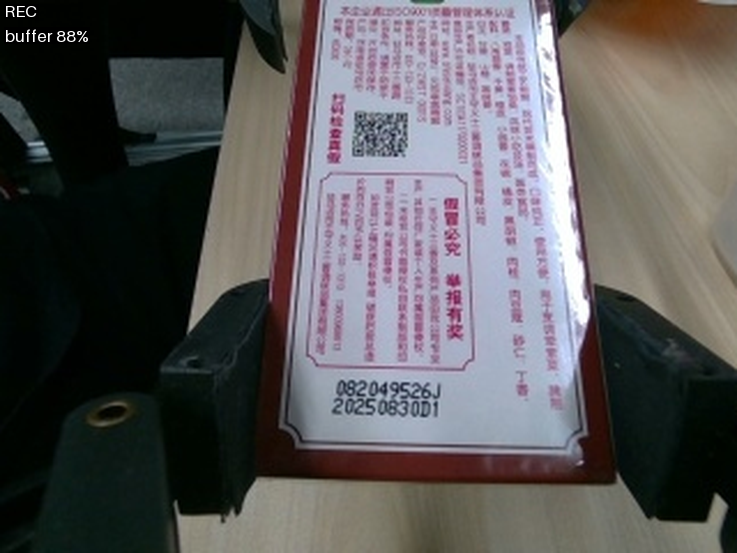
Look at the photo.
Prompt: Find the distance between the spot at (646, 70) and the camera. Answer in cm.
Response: 28 centimetres

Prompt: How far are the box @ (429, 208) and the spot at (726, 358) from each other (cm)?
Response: 15 centimetres

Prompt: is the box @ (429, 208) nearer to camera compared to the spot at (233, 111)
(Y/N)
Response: Y

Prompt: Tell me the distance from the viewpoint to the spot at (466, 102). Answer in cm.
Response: 10 centimetres

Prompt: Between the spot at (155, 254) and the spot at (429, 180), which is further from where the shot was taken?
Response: The spot at (155, 254)

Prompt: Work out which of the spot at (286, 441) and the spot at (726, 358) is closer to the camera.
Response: The spot at (286, 441)

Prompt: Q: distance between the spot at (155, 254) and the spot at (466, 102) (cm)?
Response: 26 centimetres

